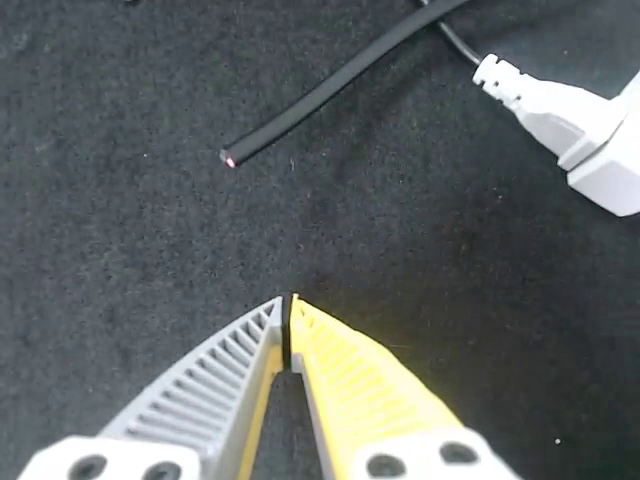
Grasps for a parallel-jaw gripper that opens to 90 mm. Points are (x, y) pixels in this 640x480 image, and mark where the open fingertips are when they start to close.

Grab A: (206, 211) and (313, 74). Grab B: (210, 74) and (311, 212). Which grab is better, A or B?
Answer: B

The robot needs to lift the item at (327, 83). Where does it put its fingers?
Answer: [[228, 91], [293, 194]]

